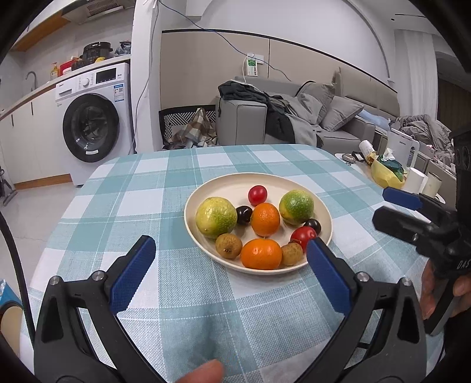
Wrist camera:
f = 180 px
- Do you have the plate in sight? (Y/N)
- Y
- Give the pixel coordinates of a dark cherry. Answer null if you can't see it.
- [243, 215]
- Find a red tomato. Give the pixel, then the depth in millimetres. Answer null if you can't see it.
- [258, 194], 259mm
